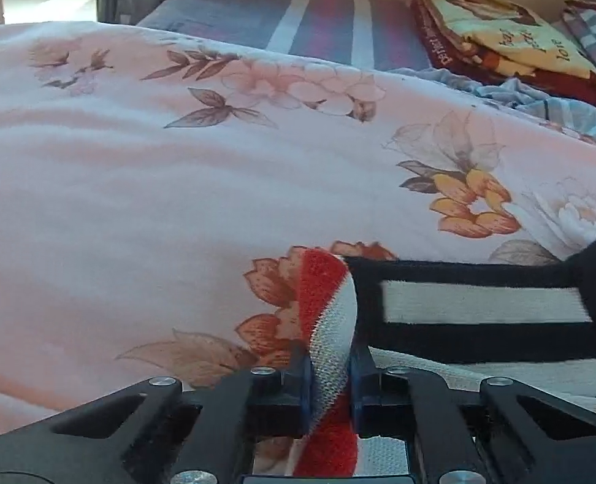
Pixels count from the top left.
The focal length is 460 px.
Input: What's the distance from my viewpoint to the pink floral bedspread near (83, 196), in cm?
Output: ~20.9 centimetres
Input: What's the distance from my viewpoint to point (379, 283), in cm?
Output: ~17.9 centimetres
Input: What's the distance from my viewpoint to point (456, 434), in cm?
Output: ~7.3 centimetres
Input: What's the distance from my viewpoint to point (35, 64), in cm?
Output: ~28.9 centimetres
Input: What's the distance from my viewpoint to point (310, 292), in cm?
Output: ~14.6 centimetres
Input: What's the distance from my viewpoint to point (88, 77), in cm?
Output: ~28.3 centimetres
